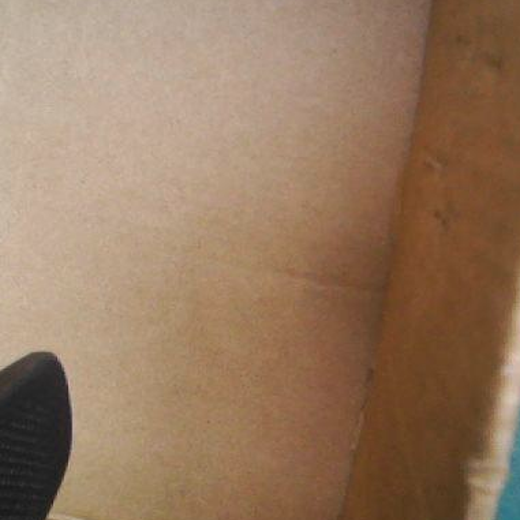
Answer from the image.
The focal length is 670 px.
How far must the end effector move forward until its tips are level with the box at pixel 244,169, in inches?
Approx. 2.6 inches.

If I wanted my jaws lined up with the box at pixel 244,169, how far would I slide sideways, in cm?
Left by 2.0 centimeters.

